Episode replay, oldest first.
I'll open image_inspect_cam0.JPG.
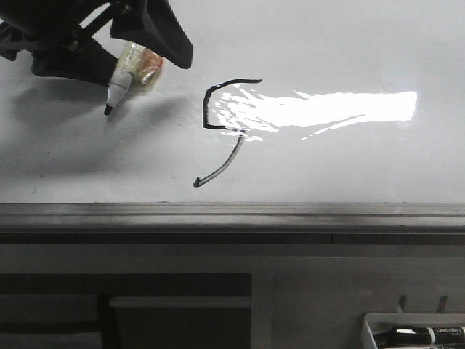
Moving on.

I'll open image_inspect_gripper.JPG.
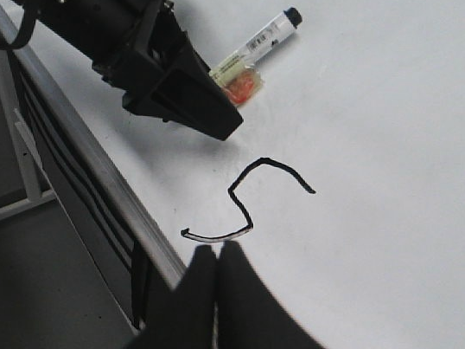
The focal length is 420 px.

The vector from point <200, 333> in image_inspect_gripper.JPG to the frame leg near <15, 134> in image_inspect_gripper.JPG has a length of 1.095 m.
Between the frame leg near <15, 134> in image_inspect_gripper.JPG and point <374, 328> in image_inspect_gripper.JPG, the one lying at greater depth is the frame leg near <15, 134> in image_inspect_gripper.JPG.
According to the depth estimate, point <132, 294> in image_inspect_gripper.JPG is 0.558 m from the camera.
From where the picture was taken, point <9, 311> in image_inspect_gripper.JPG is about 1.166 m away.
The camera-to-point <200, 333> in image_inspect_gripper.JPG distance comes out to 0.073 m.
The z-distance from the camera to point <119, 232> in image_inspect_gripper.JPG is 0.438 m.
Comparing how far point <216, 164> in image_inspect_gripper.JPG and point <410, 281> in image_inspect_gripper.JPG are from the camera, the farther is point <216, 164> in image_inspect_gripper.JPG.
